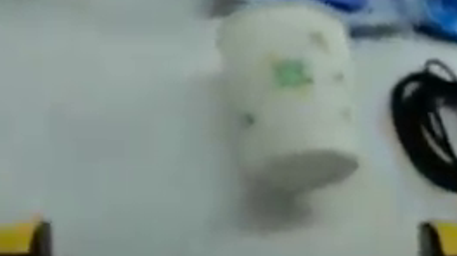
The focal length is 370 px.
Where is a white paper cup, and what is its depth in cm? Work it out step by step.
Position in the image: (288, 49)
Endpoints: (276, 3), (312, 188)
Size in pixels = √((312 - 276)² + (188 - 3)²) = 188 px
Physical size ≈ 9.2 cm
Distance = focal length · physical size / size in pixels = 370 · 9.2 / 188 = 18.1 cm
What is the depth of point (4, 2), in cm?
20.9
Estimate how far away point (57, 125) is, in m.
0.168
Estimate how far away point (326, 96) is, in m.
0.158
